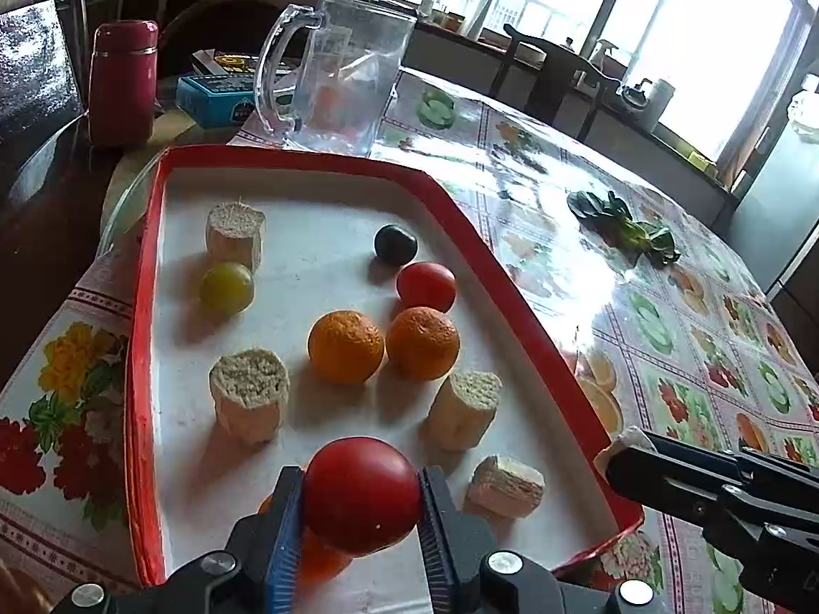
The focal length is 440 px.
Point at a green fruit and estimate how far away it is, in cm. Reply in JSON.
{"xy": [226, 286], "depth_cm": 20.2}
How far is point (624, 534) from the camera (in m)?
0.155
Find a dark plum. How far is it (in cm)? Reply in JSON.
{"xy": [394, 244], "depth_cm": 26.6}
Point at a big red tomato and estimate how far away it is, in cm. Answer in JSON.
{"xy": [362, 494], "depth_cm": 10.3}
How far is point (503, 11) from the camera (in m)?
1.263
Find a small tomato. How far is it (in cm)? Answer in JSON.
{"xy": [427, 286], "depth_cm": 23.9}
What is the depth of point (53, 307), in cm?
22.1
